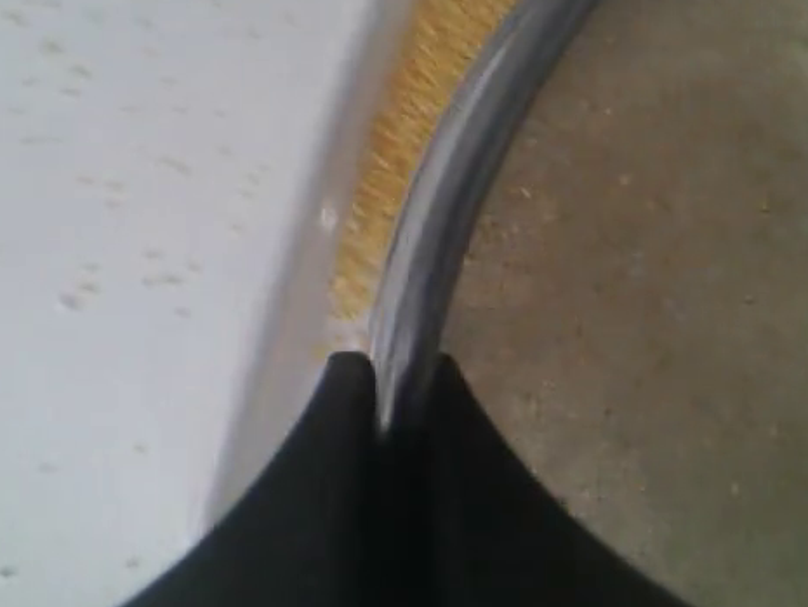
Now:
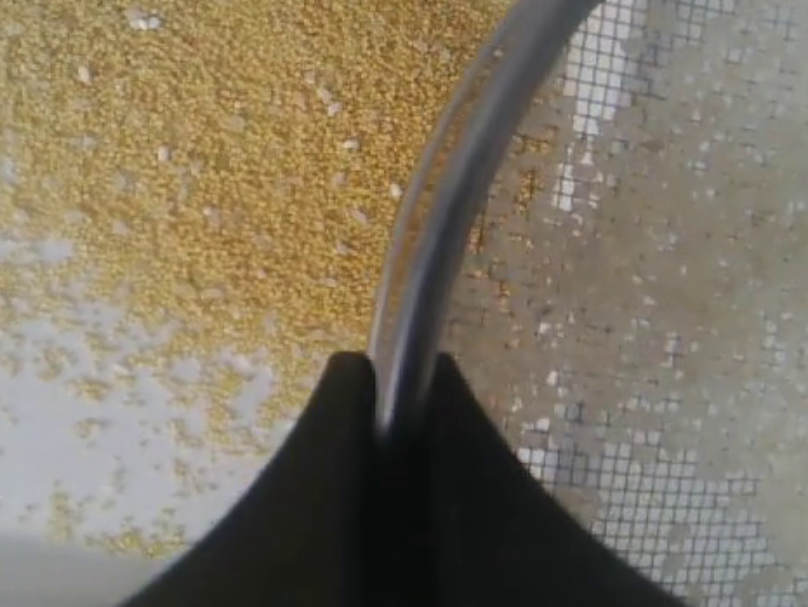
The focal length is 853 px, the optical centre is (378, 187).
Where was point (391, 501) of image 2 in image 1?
on the gripper
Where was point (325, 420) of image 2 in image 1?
on the gripper
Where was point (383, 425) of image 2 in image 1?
on the gripper
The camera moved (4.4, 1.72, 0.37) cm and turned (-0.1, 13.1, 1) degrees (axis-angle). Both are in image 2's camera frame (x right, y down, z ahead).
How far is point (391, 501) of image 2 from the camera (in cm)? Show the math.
Match in image 1: it moves with the camera, so can't triangulate
Depth by eye: about 9.6 cm
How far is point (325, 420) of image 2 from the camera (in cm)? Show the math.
Match in image 1: it moves with the camera, so can't triangulate
Depth by eye: about 9.5 cm
